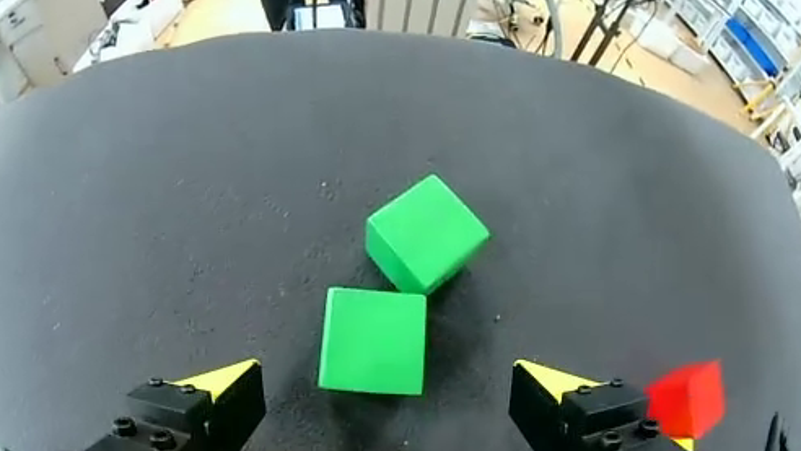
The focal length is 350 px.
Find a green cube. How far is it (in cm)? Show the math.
Position in the image: (424, 233)
Endpoints: (393, 201), (453, 272)
Span in the image = sqrt((453 - 393)**2 + (272 - 201)**2) = 93 px
Physical span ~ 3.0 cm
Distance = focal length * physical span / span in the image = 350 * 3.0 / 93 = 11.3 cm
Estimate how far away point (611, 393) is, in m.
0.065
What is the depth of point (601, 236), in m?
0.154
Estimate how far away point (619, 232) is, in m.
0.157
